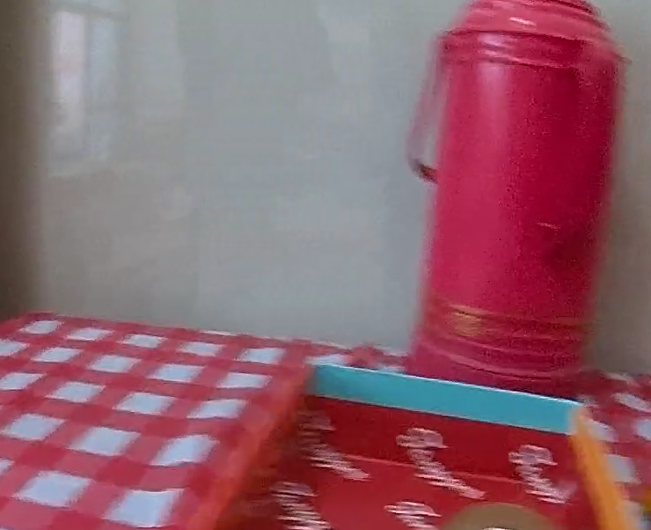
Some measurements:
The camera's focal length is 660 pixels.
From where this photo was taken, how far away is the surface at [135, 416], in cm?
42.5 cm
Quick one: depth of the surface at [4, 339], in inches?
21.9 in
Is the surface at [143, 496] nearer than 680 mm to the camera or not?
yes
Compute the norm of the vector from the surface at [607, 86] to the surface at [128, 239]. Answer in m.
0.478 m
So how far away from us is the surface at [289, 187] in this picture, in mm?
633 mm
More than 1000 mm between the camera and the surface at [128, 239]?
no
